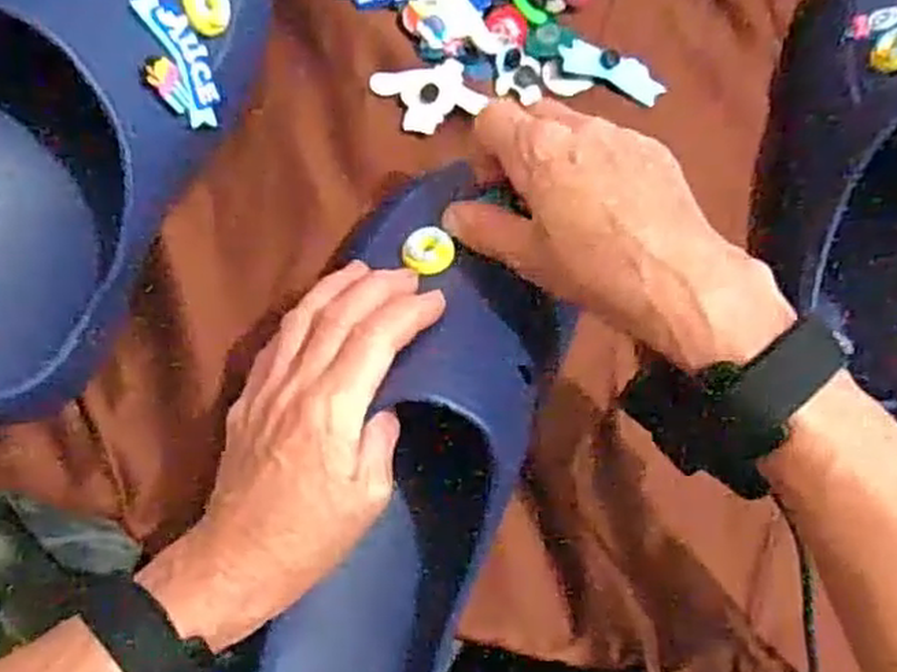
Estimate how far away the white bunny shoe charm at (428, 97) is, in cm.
45.6
